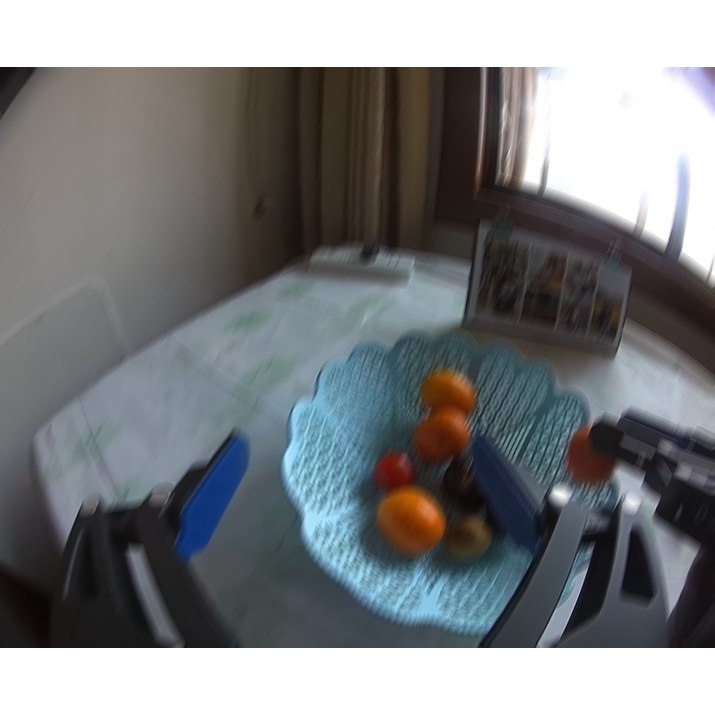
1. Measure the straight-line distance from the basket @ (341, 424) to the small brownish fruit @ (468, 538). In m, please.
They're about 0.113 m apart.
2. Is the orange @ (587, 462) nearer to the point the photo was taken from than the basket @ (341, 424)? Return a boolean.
True
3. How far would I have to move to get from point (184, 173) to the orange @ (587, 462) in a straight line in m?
About 0.783 m apart.
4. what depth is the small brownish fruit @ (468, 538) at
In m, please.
Close to 0.129 m.
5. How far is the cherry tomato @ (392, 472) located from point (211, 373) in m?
Best guess: 0.208 m.
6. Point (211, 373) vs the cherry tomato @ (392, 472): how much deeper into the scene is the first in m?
Something like 0.101 m.
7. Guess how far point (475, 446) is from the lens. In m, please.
0.106 m or so.
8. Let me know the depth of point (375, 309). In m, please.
About 0.389 m from the camera.
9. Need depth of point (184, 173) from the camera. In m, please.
Close to 0.461 m.
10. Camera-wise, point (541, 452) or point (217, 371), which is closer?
I'd say point (541, 452).
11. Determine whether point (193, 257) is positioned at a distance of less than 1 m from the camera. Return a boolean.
True
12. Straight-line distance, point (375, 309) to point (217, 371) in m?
Straight line: 0.221 m.
